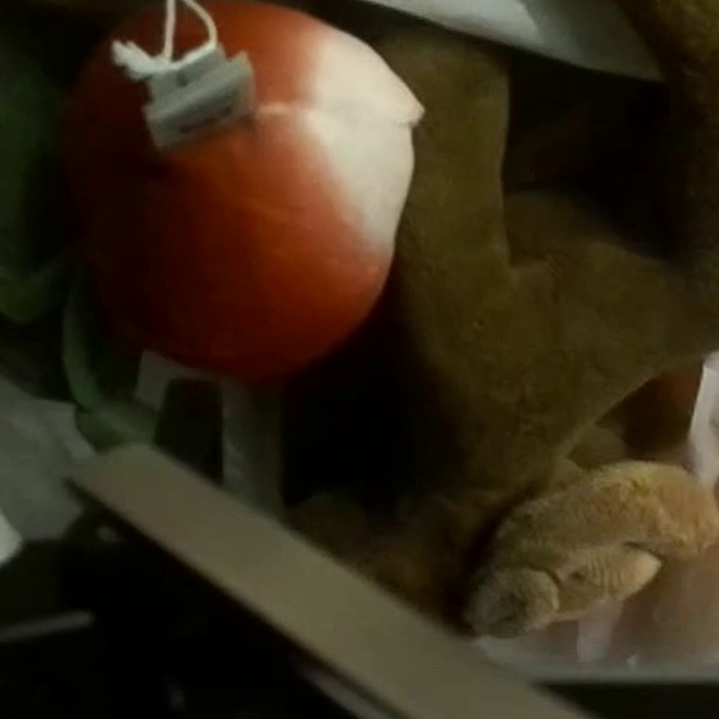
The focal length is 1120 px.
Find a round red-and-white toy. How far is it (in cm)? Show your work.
Position in the image: (232, 229)
Endpoints: (64, 148), (398, 224)
Apparent size = sqrt((398 - 64)^2 + (224 - 148)^2) = 343 px
Actual size ≈ 6.8 cm
Distance = focal length * actual size / apparent size = 1120 * 6.8 / 343 = 22.2 cm
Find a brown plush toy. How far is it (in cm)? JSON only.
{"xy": [538, 335], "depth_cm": 22.9}
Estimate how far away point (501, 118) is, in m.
0.235
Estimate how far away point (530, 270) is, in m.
0.232
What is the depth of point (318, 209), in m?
0.212
